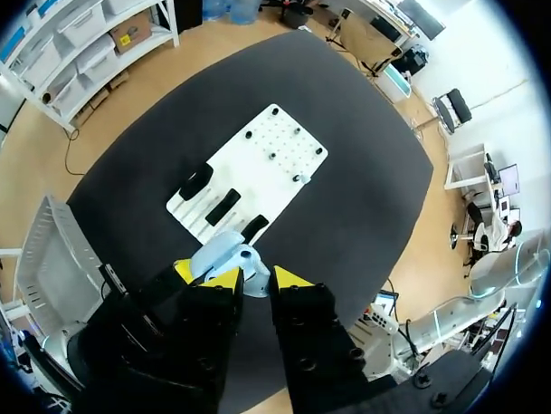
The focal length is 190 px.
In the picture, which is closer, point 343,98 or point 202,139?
point 202,139

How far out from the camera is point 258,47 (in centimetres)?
37.4

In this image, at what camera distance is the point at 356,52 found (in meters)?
0.989

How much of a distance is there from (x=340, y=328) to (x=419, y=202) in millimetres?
582

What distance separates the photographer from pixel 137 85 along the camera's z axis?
3.048ft

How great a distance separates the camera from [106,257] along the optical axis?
0.253m

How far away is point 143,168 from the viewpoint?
29.0cm

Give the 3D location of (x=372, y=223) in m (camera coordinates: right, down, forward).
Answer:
(0.224, 0.039, 0.403)

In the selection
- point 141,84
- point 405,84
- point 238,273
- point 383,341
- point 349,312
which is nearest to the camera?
point 238,273

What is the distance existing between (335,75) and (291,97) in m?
0.185

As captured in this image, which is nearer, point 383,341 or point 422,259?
point 383,341

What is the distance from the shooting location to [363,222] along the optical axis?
1.301 feet

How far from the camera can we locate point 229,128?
1.112 ft

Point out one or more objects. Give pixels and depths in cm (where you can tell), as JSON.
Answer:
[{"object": "open case", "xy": [223, 254], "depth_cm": 12.1}, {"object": "grey box", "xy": [47, 252]}]

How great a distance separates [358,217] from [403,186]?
0.198 metres

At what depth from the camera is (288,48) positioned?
1.302 ft

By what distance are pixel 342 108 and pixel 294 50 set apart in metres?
0.221

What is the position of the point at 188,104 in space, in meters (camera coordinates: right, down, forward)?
(-0.175, -0.208, 0.321)
